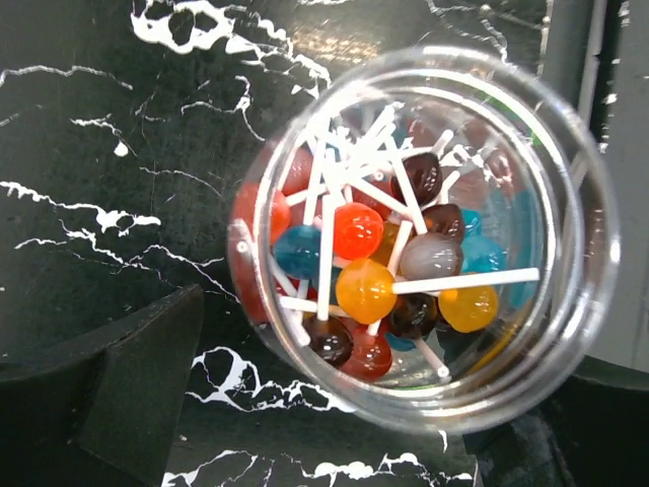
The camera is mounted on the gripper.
Let me know the depth of the surface at <56, 184>.
Answer: Approx. 16.8 centimetres
the depth at the surface at <336, 347>?
Answer: Approx. 8.9 centimetres
Tell which is farther away: the surface at <74, 35> or the surface at <382, 366>.
Answer: The surface at <74, 35>
Range to the surface at <121, 219>?
Answer: Approx. 17.3 centimetres
Distance between the surface at <74, 35> and the surface at <336, 347> please
Answer: Approx. 17.9 centimetres
